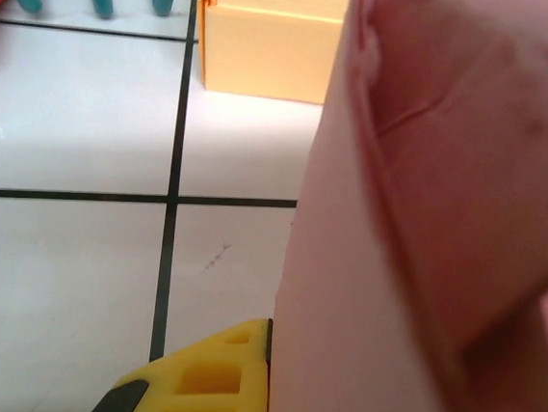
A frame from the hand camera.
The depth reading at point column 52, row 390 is 4.0 in.
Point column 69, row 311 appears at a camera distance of 4.5 in.
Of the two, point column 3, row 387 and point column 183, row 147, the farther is point column 183, row 147.
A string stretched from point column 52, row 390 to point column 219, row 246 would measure 2.4 in.
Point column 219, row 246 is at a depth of 5.2 in.
